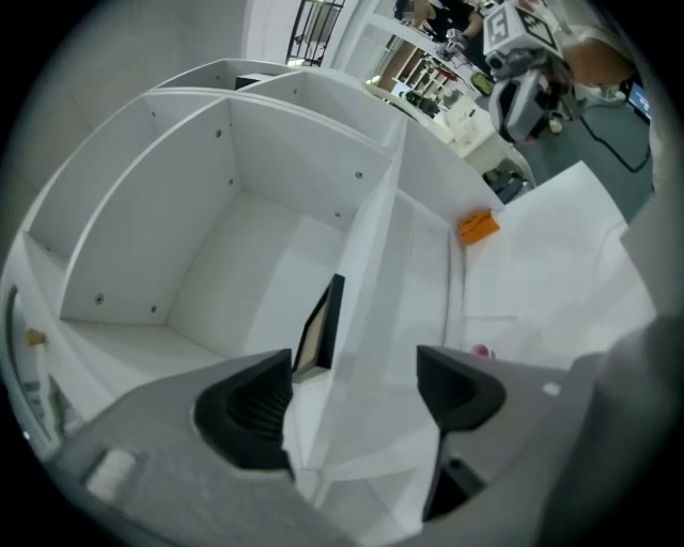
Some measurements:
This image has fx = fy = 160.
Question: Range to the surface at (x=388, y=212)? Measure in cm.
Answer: Close to 18.9 cm.

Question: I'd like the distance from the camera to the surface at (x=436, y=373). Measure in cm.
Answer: 6.7 cm, roughly.

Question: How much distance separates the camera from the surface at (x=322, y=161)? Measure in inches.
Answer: It's 10.0 in away.

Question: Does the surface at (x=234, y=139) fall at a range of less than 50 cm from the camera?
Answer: Yes

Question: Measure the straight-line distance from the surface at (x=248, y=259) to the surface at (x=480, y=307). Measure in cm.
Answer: 70.5 cm

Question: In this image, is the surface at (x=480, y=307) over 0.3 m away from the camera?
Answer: Yes

